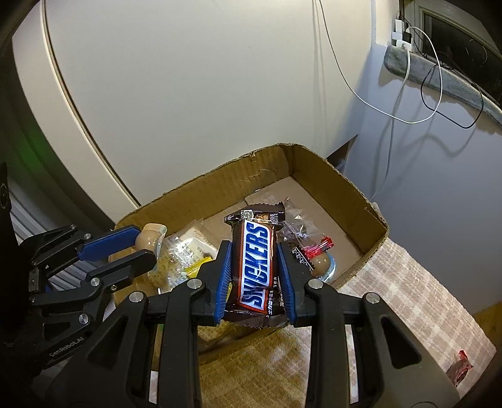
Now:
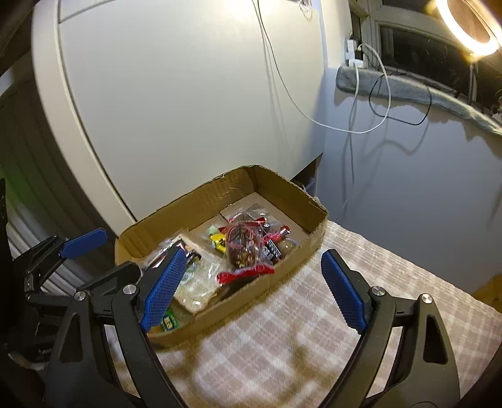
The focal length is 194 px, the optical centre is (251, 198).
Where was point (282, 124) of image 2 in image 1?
[324, 96]
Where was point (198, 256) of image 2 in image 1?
hidden
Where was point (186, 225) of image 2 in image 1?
[200, 214]
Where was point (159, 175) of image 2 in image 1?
[169, 148]
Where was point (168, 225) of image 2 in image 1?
[177, 212]
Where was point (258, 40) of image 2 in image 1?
out of view
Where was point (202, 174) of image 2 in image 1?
[225, 148]
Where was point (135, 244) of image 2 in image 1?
hidden
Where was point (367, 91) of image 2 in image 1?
[418, 78]
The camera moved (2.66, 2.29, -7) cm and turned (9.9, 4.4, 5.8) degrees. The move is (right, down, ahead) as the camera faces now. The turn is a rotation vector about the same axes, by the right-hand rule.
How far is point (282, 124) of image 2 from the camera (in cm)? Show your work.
Match in image 1: (324, 96)
Lens distortion: too large to triangulate
Depth ≈ 44.6 cm
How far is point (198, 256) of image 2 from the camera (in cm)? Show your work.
Match in image 1: hidden, so can't triangulate
Depth ≈ 22.1 cm
